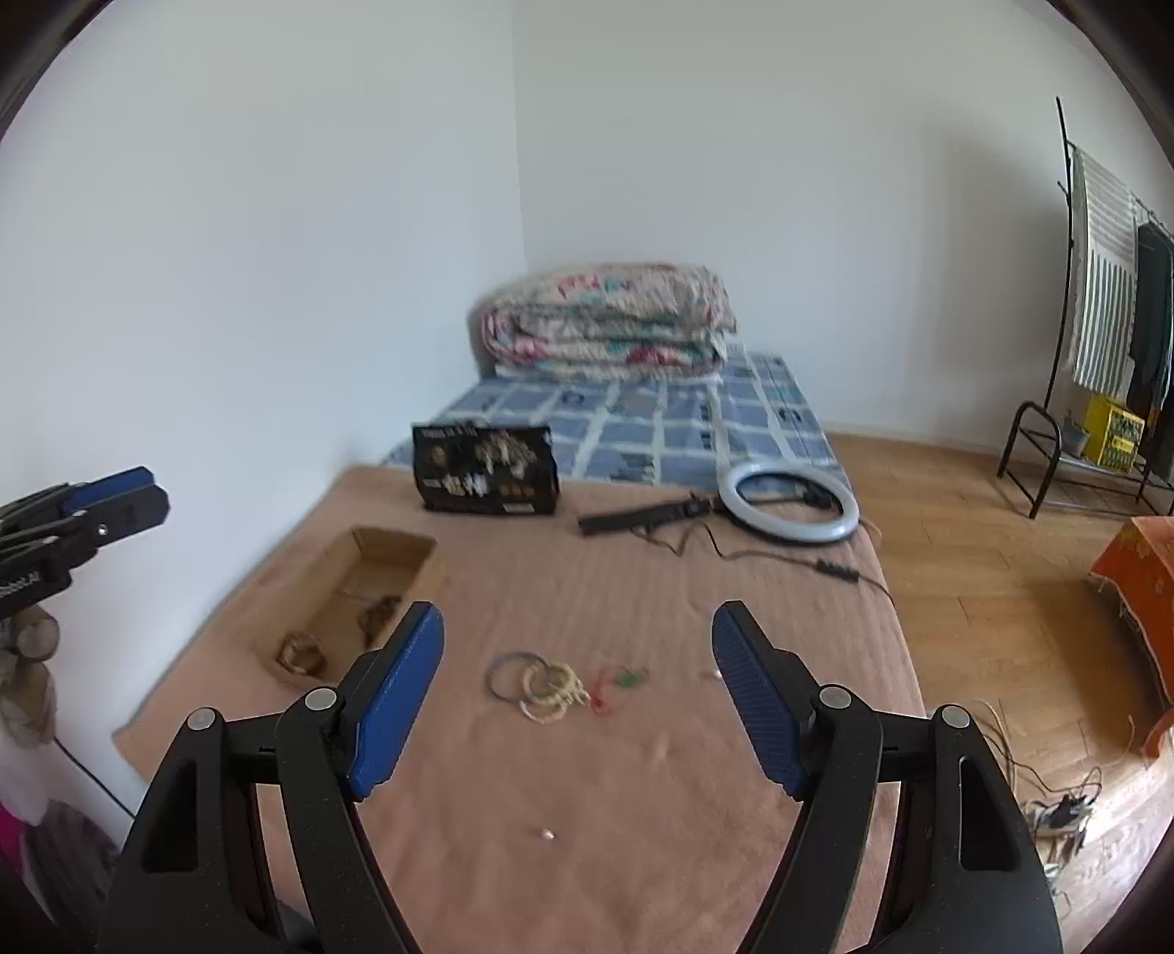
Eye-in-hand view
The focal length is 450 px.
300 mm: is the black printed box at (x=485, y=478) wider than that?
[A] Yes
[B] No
[B]
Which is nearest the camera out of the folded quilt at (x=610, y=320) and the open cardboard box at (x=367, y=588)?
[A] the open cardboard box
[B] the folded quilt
[A]
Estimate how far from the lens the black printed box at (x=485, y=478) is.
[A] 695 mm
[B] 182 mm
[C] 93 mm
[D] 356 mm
[A]
